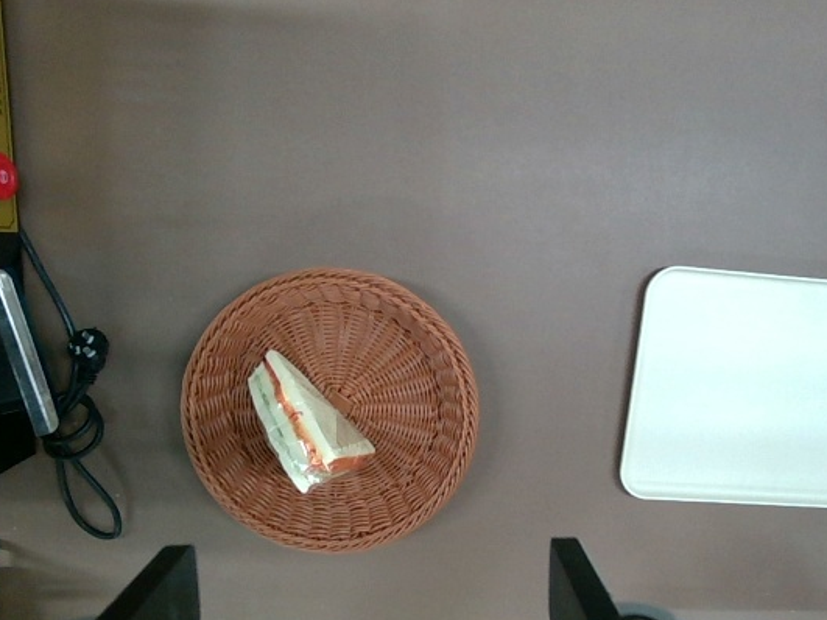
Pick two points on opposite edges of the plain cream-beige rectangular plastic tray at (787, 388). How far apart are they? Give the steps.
Physical size ≈ 26.7 cm
Edge pixels: (777, 505), (797, 278)
Apparent size = sqrt((797 - 777)^2 + (505 - 278)^2) = 228 px
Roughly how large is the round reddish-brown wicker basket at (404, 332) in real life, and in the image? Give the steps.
Physical size ≈ 29.1 cm
Edge pixels: (181, 410), (477, 410)
Apparent size = 477 - 181 = 296 px
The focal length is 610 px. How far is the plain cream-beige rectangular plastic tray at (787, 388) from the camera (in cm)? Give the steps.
Distance = focal length * physical size / apparent size = 610 * 26.7 / 228 = 71.4 cm
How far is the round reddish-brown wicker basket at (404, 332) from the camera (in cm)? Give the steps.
Distance = focal length * physical size / apparent size = 610 * 29.1 / 296 = 60.0 cm
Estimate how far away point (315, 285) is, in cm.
58.3
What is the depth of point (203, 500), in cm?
66.4
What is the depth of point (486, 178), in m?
0.624
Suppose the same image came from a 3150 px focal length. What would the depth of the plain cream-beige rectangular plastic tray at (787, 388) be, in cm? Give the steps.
Distance = focal length * physical size / apparent size = 3150 * 26.7 / 228 = 368.9 cm
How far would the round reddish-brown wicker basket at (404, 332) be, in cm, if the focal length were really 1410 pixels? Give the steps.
Distance = focal length * physical size / apparent size = 1410 * 29.1 / 296 = 138.6 cm
